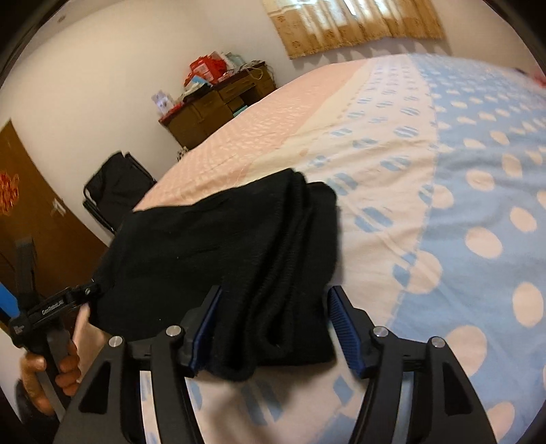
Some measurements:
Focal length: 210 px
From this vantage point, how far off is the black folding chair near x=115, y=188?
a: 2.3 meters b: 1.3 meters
b: 1.3 meters
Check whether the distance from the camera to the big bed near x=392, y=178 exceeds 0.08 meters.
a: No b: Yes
b: Yes
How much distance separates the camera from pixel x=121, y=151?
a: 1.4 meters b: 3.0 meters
a: 1.4 meters
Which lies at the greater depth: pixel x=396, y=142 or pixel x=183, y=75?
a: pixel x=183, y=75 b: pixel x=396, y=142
a: pixel x=183, y=75
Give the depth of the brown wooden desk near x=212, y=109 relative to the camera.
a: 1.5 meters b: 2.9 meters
a: 1.5 meters
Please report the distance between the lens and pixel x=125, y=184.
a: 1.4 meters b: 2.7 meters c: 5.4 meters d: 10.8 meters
a: 1.4 meters
